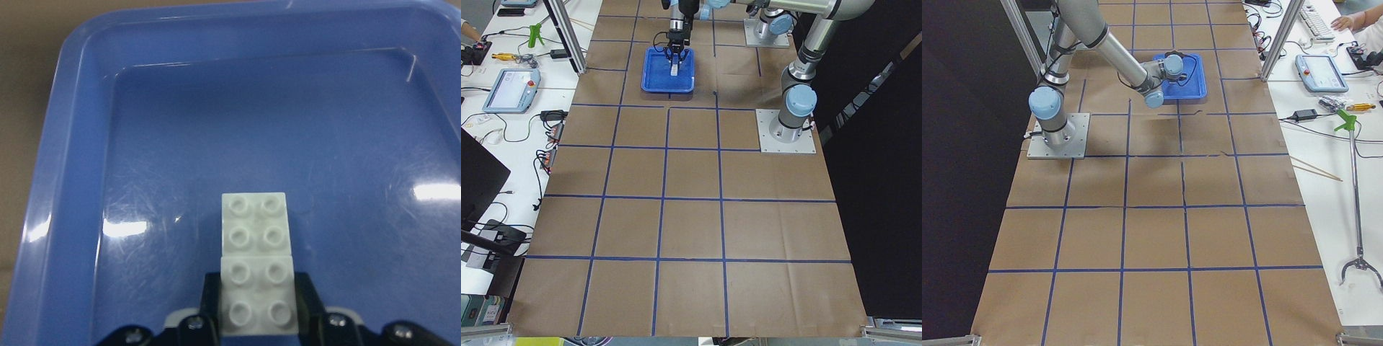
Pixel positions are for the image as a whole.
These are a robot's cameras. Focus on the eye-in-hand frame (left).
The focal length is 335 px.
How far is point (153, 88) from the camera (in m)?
0.231
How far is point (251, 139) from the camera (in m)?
0.209
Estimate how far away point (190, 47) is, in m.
0.235
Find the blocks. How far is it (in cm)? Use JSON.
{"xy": [255, 238], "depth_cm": 15.5}
